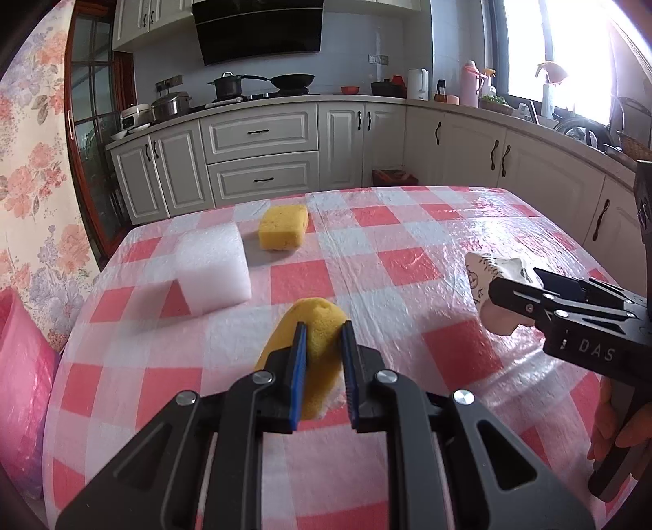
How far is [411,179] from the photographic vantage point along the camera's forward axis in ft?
4.754

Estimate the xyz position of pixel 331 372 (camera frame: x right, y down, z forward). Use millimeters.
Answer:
(3, 49, 111)

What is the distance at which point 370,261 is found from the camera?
261mm

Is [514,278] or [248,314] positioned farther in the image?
[248,314]

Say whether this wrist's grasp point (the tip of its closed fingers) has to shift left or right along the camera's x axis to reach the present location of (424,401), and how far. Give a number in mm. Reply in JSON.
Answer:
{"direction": "right", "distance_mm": 31}

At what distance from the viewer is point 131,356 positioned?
166mm

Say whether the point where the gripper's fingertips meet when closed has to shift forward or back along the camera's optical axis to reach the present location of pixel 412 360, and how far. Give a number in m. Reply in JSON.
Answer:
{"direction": "forward", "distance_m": 0.037}

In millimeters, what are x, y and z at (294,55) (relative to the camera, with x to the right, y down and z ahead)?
(-237, -1640, 1408)

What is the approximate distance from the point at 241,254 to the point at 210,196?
1597 millimetres

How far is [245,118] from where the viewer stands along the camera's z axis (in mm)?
1281

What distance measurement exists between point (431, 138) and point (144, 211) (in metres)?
1.992

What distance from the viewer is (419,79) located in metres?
1.189

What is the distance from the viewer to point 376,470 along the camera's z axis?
109 mm

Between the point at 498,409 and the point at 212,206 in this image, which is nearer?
the point at 498,409

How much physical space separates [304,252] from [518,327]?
0.236 metres

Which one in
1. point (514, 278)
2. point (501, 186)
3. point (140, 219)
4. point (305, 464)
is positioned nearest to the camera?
point (305, 464)

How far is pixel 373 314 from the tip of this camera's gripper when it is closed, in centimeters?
8.5

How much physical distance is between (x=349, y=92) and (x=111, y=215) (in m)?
2.104

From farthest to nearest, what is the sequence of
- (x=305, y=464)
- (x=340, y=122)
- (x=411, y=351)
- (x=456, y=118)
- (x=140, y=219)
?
(x=140, y=219)
(x=340, y=122)
(x=456, y=118)
(x=411, y=351)
(x=305, y=464)

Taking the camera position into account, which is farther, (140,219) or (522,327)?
(140,219)

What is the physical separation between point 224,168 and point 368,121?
969 mm

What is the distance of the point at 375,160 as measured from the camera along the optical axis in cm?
155.5

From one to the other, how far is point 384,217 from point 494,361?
0.768 ft

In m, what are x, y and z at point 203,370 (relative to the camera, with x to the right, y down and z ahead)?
(-0.091, 0.077, 0.163)

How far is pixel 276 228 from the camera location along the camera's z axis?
258 millimetres

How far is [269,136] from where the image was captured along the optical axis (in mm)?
1376

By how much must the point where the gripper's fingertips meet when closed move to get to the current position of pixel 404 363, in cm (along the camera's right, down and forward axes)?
(5.7, 3.3, 3.6)
